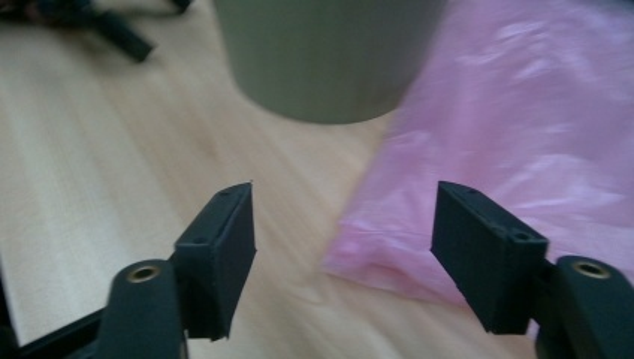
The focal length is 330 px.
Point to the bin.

322,57

